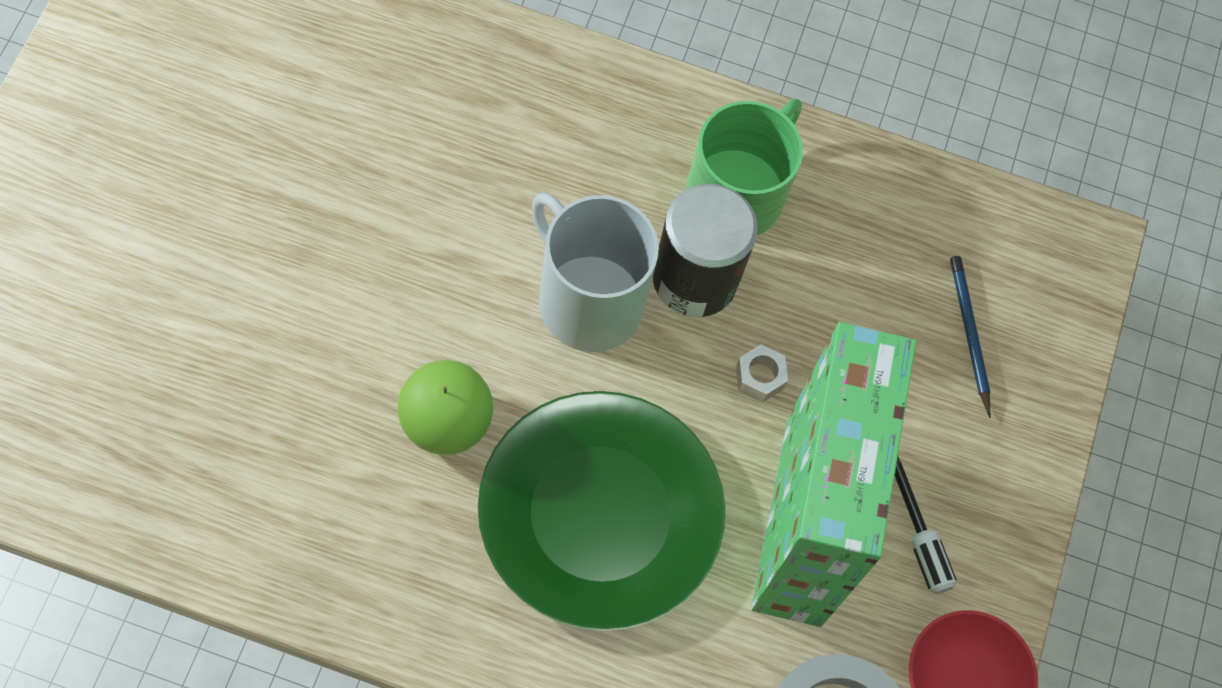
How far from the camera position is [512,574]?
136.3cm

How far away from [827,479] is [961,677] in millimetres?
270

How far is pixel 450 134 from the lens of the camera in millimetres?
1524

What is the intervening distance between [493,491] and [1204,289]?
1.386 m

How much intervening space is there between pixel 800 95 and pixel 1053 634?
2.696ft

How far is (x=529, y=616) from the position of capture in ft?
4.490

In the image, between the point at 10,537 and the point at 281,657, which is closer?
the point at 10,537

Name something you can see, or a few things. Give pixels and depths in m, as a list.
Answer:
- plate (601,510): 1.402 m
- nut (767,361): 1.456 m

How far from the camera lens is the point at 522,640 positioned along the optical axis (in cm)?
136.1

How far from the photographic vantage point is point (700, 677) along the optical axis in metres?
1.362

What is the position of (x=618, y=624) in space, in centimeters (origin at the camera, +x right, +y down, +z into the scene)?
(0.6, 21.8, 135.3)

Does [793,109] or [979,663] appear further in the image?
[793,109]

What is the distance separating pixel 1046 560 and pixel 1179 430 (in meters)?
0.995

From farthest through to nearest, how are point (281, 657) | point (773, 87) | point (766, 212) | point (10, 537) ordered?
point (773, 87), point (281, 657), point (766, 212), point (10, 537)

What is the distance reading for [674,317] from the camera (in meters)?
1.476

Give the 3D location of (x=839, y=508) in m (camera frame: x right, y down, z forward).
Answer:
(0.157, 0.113, 1.200)

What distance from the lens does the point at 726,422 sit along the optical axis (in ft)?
4.738

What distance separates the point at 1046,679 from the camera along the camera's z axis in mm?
2185
